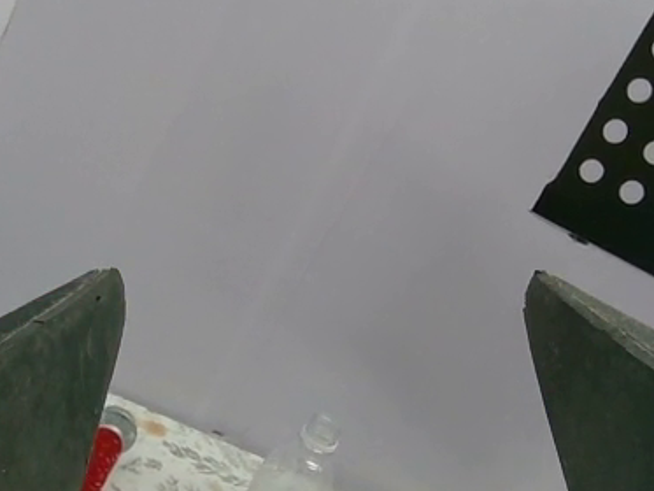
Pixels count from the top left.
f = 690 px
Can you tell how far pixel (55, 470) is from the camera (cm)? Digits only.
11.6

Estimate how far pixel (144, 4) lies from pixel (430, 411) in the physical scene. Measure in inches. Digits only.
23.4

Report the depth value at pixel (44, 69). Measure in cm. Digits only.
73.7

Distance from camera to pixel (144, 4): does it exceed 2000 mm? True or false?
false

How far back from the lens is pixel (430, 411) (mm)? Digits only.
887

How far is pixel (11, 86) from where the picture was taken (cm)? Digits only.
73.9

